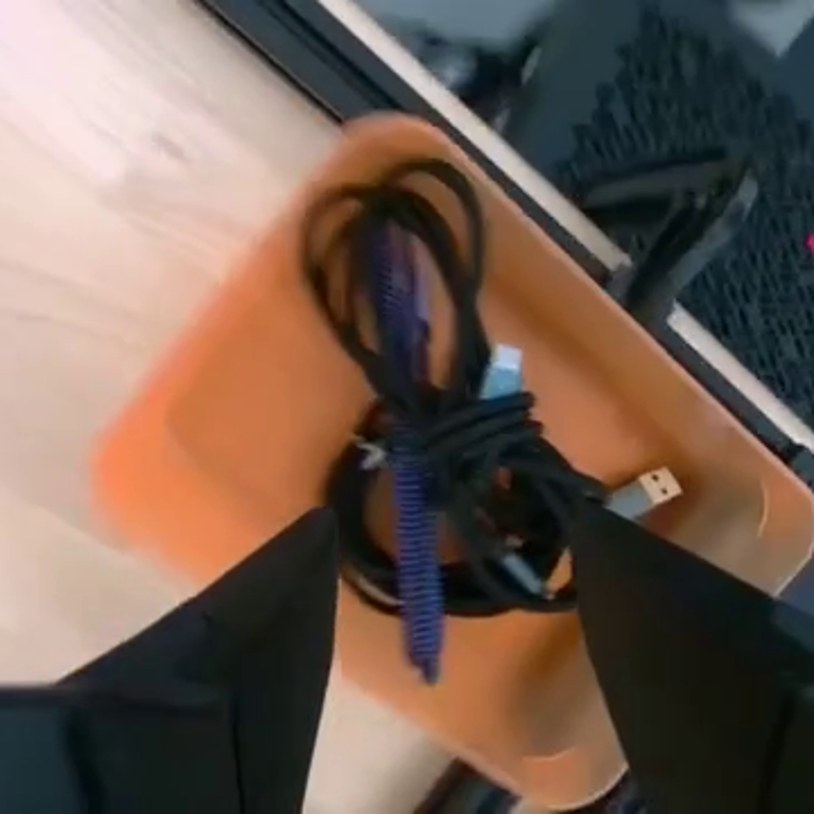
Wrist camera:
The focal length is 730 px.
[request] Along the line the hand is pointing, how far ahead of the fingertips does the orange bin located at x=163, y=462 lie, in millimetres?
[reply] 120 millimetres
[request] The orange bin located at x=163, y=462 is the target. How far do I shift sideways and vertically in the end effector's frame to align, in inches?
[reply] left by 3.2 inches, down by 1.7 inches
